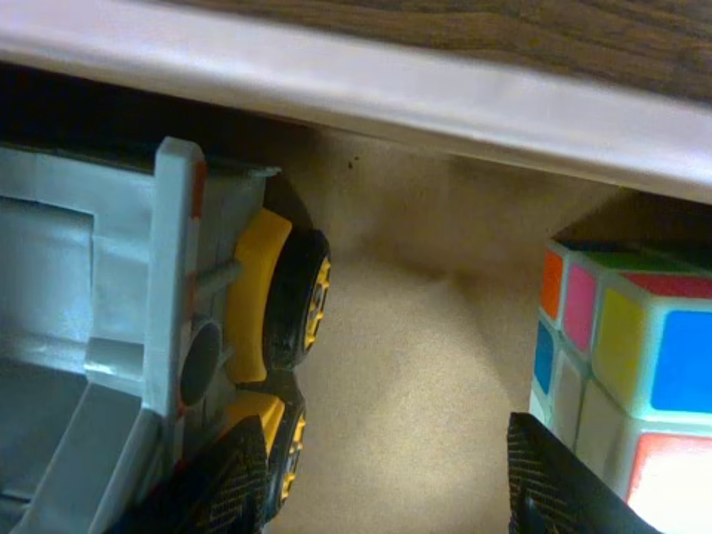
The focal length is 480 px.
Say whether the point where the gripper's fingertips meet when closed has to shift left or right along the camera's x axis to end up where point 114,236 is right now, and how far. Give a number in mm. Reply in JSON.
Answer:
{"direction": "left", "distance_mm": 43}

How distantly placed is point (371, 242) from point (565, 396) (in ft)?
0.201

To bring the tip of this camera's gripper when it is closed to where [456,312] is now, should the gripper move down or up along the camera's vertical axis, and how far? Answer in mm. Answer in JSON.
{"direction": "up", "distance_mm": 22}

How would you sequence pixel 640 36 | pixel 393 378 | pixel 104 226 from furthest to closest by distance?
pixel 393 378 > pixel 640 36 > pixel 104 226

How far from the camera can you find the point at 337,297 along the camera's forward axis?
131 millimetres

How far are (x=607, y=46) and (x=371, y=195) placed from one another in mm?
66

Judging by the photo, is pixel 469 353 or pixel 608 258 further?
pixel 469 353

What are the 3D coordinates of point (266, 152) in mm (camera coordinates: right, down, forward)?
(-23, -29, 124)

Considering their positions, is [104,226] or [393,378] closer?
[104,226]

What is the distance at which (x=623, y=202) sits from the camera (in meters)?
0.116

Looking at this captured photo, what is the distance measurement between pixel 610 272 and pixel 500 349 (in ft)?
0.127

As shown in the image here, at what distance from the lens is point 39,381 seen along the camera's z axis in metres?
0.088

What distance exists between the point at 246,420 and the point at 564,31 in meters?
0.111

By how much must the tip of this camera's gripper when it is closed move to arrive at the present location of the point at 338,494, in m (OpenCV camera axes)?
(-0.008, 0.034, 0.050)

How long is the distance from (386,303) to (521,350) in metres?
0.038

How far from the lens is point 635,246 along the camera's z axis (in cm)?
11.7

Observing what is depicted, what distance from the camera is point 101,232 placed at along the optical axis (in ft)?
0.264

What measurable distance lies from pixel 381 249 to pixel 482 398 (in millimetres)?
50

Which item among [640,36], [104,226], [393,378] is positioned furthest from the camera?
[393,378]

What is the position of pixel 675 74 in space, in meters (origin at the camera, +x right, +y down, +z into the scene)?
(0.075, -0.045, 0.109)

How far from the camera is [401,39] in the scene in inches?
4.55

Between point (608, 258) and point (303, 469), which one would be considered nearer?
point (608, 258)

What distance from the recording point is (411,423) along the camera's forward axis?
0.448ft

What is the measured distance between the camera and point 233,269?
0.097m

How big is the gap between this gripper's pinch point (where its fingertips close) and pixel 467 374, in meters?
0.046

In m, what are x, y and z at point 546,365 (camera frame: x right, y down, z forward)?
(0.049, 0.025, 0.122)

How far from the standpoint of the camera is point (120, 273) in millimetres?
81
